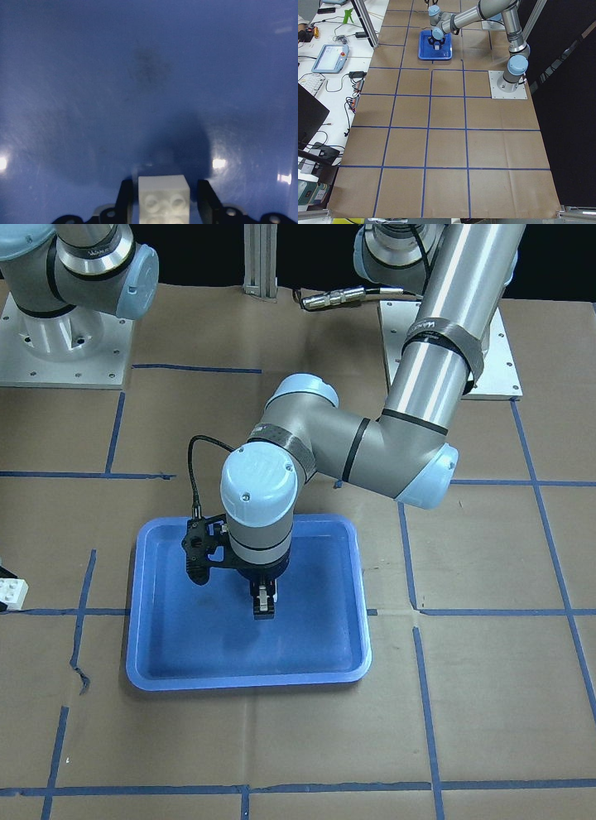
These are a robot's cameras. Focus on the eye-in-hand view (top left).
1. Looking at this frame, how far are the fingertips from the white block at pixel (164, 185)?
Approximately 2.3 cm.
